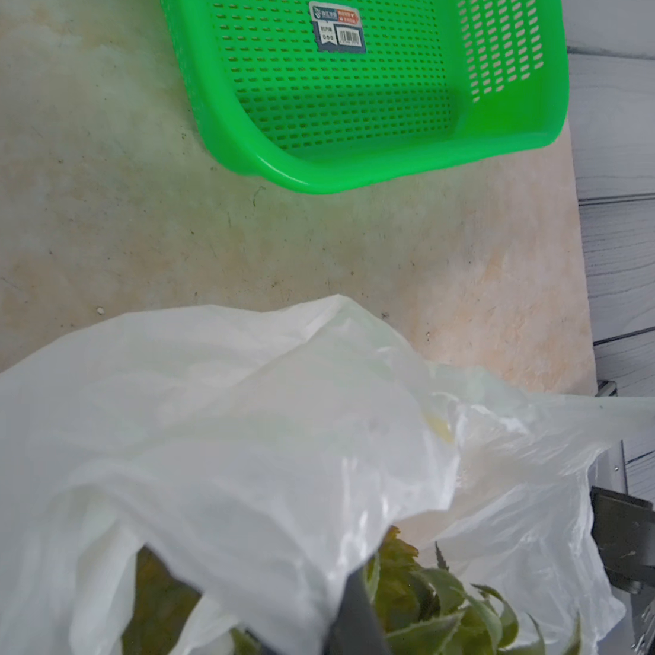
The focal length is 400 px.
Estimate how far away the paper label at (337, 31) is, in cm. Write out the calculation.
Real size: about 3.7 cm
Opposite edges: (337, 4), (337, 51)
Apparent size = 51 - 4 = 47 px
Distance = focal length * real size / apparent size = 400 * 3.7 / 47 = 31.5 cm
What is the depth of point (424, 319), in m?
0.401
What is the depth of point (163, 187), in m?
0.254
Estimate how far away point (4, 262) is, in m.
0.208
